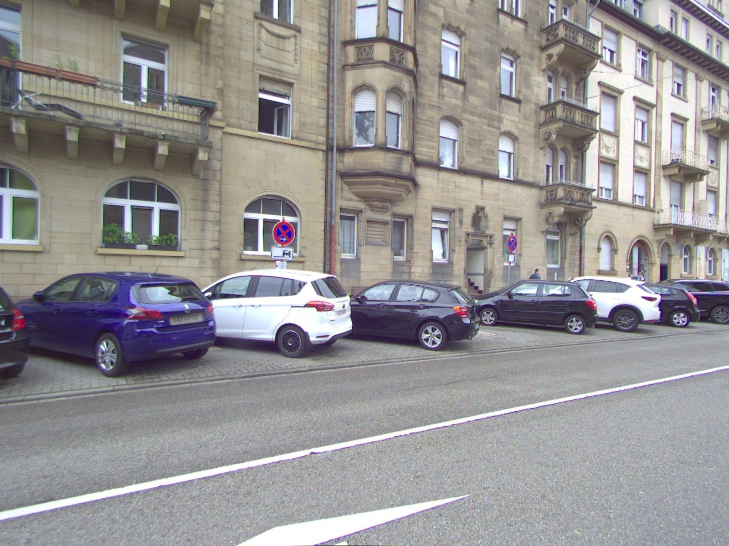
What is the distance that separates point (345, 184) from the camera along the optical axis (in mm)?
15868

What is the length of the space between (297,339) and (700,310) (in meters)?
18.1

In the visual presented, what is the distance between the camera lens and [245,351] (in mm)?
8407

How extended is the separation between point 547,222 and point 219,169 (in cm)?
1549

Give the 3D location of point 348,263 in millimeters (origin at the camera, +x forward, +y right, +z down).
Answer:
(16037, -585, -318)

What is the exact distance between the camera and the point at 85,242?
11176 millimetres

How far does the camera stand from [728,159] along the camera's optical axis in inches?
1341

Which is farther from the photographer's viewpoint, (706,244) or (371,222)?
(706,244)

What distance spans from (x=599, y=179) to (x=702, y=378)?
20476 millimetres

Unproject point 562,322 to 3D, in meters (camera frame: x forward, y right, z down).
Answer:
(13.66, 5.91, 1.43)

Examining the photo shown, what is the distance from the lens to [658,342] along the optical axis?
11759 millimetres

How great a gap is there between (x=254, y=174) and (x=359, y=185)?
3.74 meters

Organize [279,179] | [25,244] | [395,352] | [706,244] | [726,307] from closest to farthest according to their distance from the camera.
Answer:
[395,352] < [25,244] < [279,179] < [726,307] < [706,244]

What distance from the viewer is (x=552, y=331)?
12956 millimetres

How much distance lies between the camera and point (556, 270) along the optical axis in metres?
22.7

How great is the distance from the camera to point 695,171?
29787mm

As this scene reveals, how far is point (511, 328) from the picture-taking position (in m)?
13.1

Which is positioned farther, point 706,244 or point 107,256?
point 706,244

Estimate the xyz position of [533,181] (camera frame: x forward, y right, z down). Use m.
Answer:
(21.46, 7.91, -4.12)

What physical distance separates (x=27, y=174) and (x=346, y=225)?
9502 millimetres

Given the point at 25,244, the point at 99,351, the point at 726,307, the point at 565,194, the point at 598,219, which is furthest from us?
the point at 598,219

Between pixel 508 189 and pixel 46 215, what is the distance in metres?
17.6

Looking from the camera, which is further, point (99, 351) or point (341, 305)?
point (341, 305)
